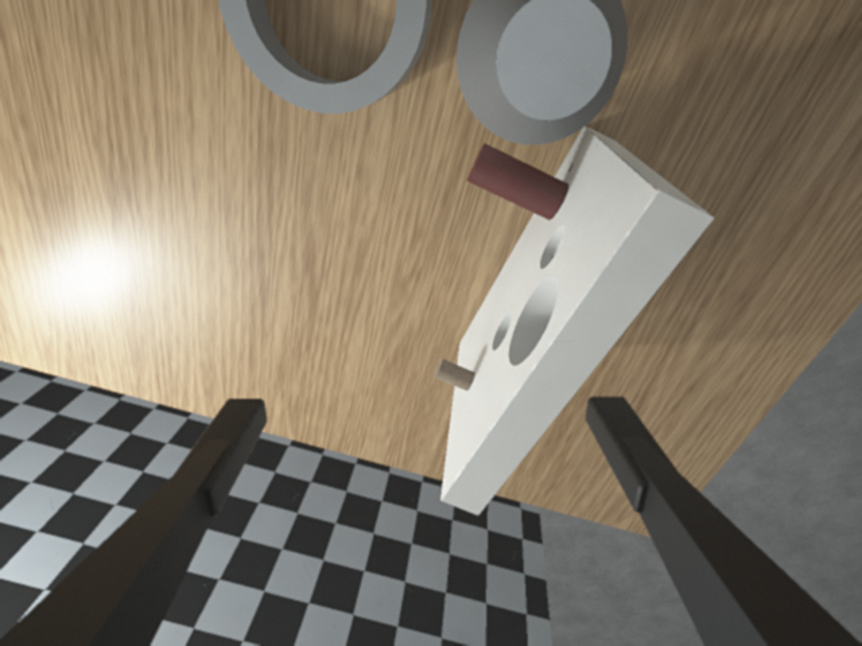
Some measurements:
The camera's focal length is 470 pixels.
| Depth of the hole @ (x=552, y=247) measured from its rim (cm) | 0.6 |
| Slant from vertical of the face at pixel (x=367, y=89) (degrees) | 90 |
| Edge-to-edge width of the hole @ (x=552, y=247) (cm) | 2.3 |
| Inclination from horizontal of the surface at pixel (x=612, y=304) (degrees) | 0 |
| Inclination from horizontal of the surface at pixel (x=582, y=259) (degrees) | 90 |
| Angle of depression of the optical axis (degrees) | 59 |
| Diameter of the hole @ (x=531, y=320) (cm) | 4.3 |
